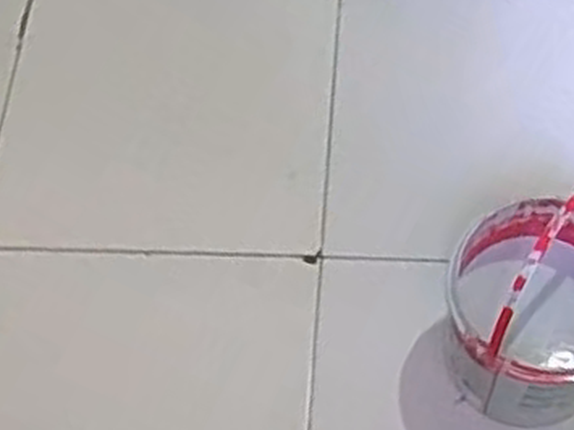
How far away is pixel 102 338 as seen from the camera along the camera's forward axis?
1.13 meters

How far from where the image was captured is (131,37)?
1.34m

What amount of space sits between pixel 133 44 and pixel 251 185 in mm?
287

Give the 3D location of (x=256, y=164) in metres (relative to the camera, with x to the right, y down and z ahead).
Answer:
(-0.036, -0.062, 1.204)

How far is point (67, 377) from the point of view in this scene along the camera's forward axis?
3.661 ft

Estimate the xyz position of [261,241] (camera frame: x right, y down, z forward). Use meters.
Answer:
(-0.029, 0.031, 1.138)

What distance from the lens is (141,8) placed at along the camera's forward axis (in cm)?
134.8

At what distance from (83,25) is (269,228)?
0.42 metres

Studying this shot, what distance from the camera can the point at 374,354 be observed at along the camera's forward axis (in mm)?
1064

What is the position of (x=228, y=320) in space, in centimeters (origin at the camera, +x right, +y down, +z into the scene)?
(-6.6, 12.2, 112.2)

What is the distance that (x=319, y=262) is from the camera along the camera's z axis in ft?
3.66

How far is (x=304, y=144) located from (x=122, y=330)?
1.019ft

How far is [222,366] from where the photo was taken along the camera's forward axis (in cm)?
110.5

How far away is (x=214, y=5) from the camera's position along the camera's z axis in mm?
1322

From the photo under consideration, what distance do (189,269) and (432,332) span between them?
29.7 centimetres

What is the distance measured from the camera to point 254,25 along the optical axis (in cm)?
129.5

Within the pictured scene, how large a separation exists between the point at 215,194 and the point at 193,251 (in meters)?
0.08
